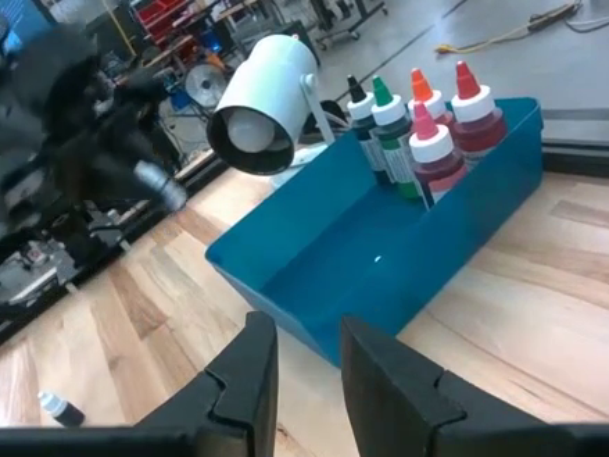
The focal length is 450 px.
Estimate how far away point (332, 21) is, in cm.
449.8
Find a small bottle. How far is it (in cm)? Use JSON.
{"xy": [480, 125], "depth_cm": 32.6}
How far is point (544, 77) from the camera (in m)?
2.254
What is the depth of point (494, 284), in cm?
31.3
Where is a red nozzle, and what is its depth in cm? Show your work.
Location: (425, 125)
Opposite edges: (413, 108), (430, 137)
Apparent span = sqrt((430 - 413)^2 + (137 - 108)^2) = 34 px
Actual span ≈ 2.3 cm
Distance from the camera = focal length * actual span / apparent span = 450 * 2.3 / 34 = 30.4 cm
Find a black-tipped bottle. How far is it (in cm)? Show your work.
Location: (361, 103)
Opposite edges: (354, 77), (378, 183)
Apparent span = sqrt((378 - 354)^2 + (183 - 77)^2) = 109 px
Actual span ≈ 11.5 cm
Distance from the camera = focal length * actual span / apparent span = 450 * 11.5 / 109 = 47.5 cm
